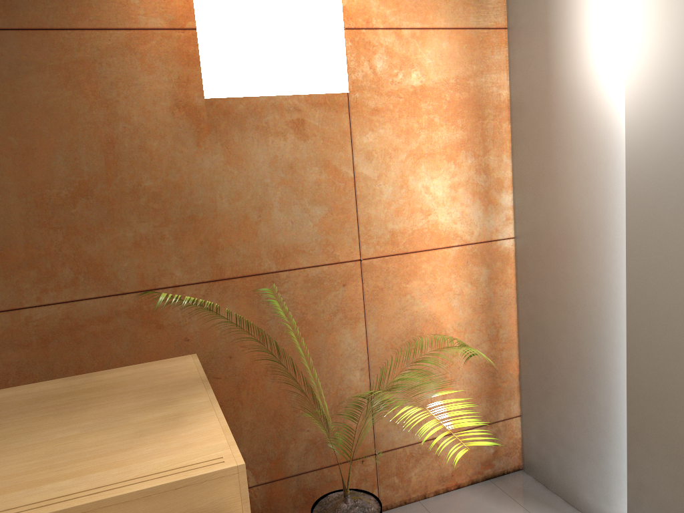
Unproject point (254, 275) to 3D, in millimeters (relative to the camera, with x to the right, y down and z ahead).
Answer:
(-360, 79, 2443)

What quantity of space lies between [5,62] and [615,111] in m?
2.19

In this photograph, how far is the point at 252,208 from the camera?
2406mm

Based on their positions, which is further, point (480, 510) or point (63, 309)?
point (480, 510)

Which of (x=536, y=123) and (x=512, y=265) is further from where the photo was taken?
(x=512, y=265)

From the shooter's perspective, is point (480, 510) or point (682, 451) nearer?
point (682, 451)

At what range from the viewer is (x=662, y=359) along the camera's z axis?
201 cm

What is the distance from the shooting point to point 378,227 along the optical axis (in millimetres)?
2613

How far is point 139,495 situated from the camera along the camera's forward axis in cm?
139

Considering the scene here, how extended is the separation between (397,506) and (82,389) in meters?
1.56

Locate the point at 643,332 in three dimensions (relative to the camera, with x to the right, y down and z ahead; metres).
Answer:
(1.04, 0.26, 2.05)

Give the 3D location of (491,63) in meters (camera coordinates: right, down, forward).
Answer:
(0.68, -0.88, 2.71)

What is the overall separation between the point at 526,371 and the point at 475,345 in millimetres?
300

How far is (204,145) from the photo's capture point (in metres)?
2.31

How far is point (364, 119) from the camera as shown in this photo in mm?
2530

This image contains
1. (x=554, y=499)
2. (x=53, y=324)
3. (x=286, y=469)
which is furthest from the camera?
(x=554, y=499)

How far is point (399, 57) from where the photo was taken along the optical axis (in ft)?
8.37

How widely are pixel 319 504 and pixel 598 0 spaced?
224cm

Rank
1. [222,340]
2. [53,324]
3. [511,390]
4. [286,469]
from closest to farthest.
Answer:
[53,324]
[222,340]
[286,469]
[511,390]

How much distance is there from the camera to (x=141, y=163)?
2238 millimetres

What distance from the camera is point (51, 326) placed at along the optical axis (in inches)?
86.5

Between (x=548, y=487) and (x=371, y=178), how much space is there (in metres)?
1.73

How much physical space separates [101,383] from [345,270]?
1.07 m
